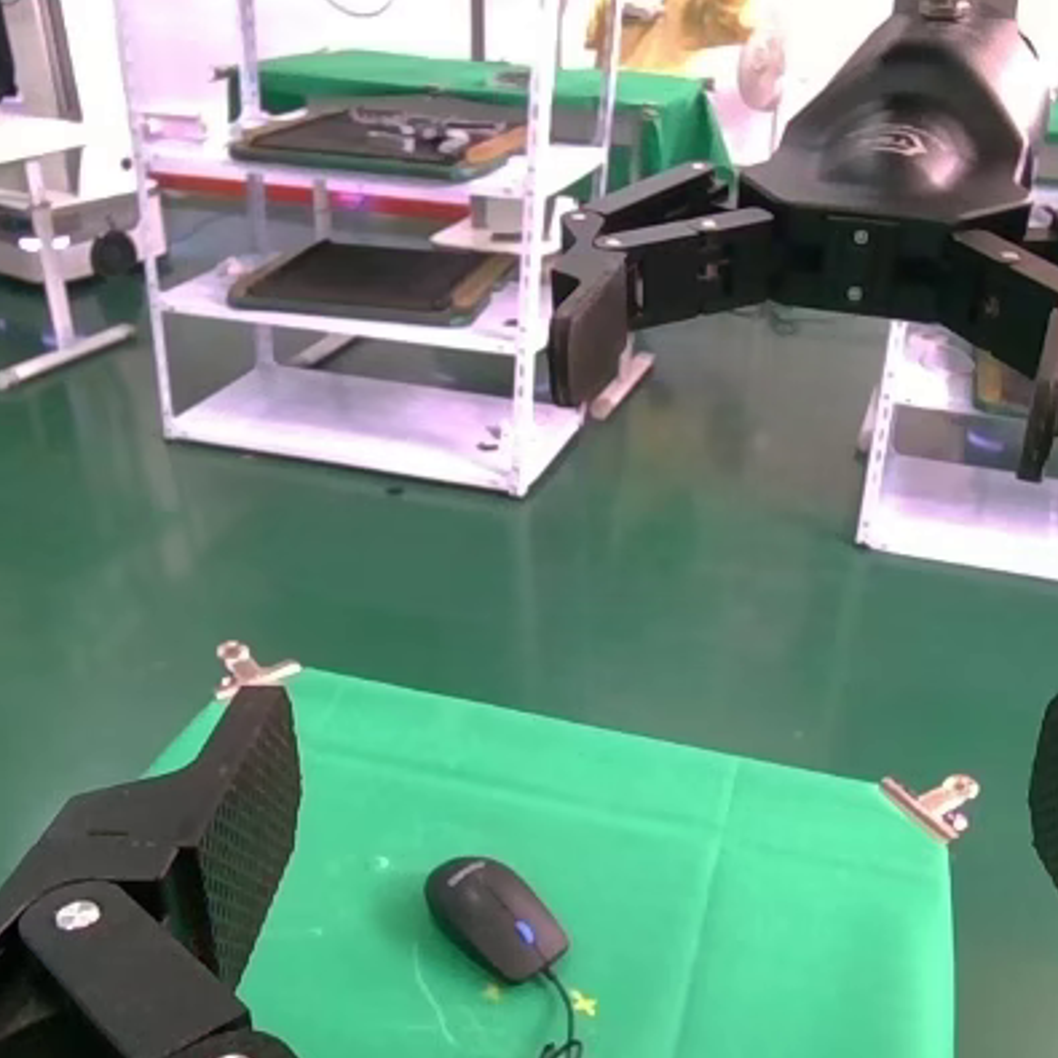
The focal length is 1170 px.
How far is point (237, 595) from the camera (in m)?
2.334
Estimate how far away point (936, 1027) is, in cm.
70.4
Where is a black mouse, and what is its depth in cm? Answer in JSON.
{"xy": [486, 906], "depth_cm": 71.2}
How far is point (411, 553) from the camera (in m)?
2.509
